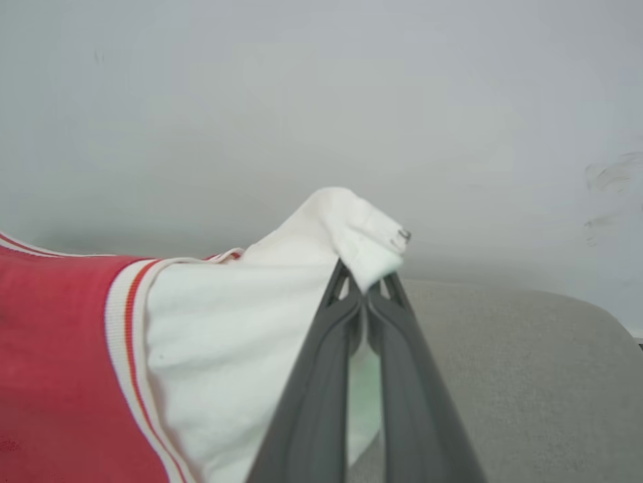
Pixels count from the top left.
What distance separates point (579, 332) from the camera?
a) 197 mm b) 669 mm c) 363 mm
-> c
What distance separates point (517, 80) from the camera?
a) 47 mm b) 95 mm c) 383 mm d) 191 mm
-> c
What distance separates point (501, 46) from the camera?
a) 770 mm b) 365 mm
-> b
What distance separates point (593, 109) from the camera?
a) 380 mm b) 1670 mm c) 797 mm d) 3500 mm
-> a
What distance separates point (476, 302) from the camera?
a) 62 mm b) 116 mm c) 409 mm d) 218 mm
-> c
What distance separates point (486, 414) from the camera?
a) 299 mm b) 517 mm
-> a
